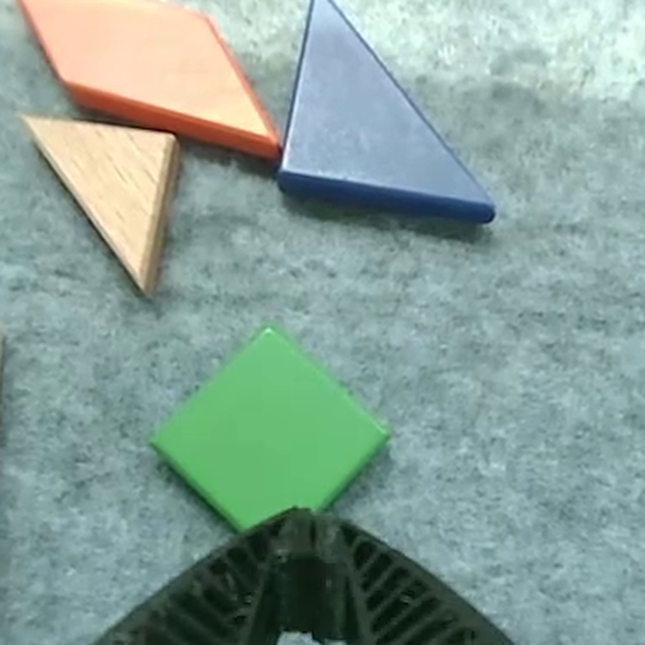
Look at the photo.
Do you know how wide the green wooden square is? Use a full sentence. -> The real width of the green wooden square is roughly 0.035 m.
What's the depth of the green wooden square in this frame? Use a full sentence. -> The range from the camera to the green wooden square is 0.157 m.
